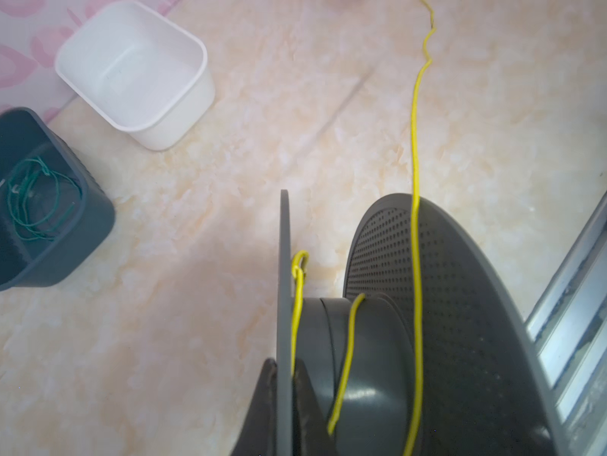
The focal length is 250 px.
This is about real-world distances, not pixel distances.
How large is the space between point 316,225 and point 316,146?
108 millimetres

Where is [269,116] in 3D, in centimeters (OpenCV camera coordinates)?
(-5.3, -15.6, 37.9)

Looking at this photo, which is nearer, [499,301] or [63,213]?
[499,301]

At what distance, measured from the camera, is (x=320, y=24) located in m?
0.426

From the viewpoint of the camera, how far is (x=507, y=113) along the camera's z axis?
1.160 ft

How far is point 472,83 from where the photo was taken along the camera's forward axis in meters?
0.370

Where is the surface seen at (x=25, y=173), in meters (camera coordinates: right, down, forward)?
(-0.449, -0.082, 0.373)

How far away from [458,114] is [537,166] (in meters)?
0.106

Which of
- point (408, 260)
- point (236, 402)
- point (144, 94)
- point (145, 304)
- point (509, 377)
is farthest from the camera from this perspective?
point (144, 94)

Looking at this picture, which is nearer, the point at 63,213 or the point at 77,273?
the point at 77,273

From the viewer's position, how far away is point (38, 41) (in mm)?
374

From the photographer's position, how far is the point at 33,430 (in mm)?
274

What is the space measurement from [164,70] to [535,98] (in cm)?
55.1

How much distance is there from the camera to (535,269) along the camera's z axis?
296mm

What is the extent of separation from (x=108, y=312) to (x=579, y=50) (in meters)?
0.698

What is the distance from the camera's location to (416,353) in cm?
11.1

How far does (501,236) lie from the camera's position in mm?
308
